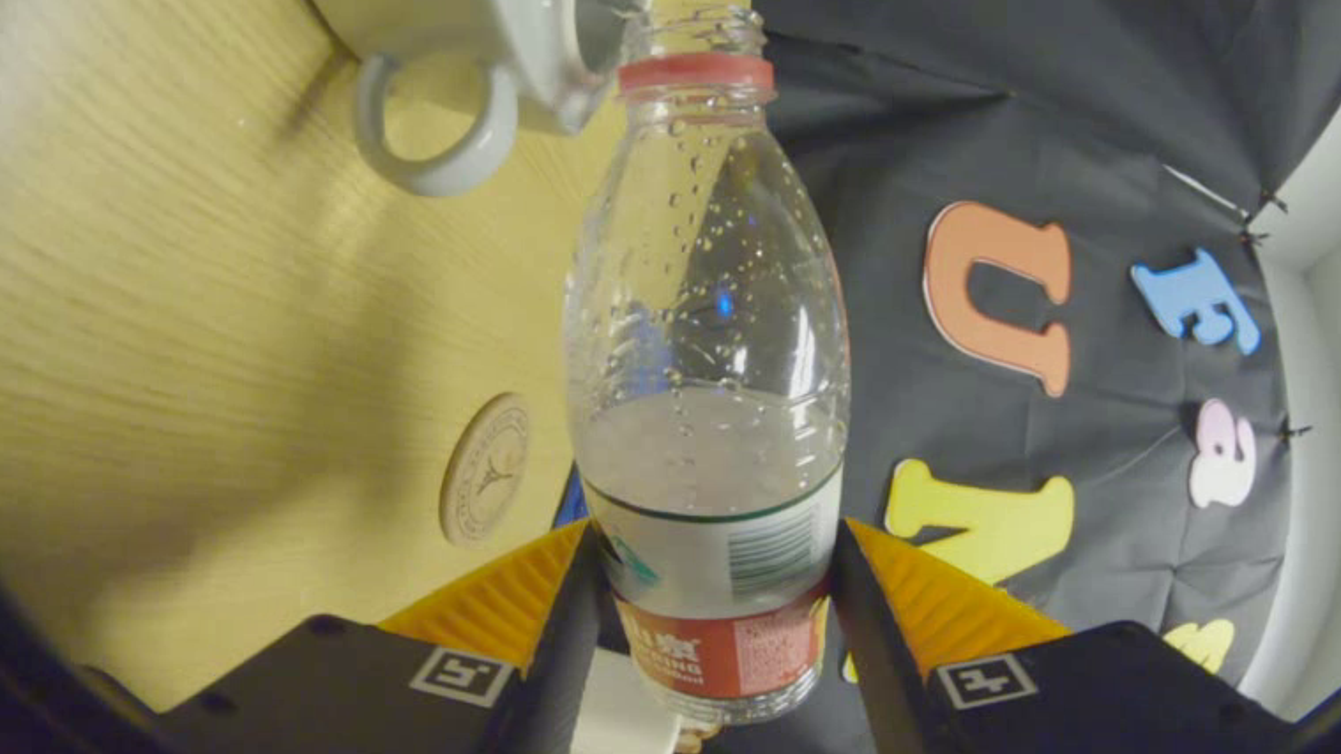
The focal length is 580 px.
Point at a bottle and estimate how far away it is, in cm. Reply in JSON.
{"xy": [709, 371], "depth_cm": 10.5}
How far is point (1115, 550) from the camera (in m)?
0.590
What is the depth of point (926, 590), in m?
0.104
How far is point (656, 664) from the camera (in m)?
0.127
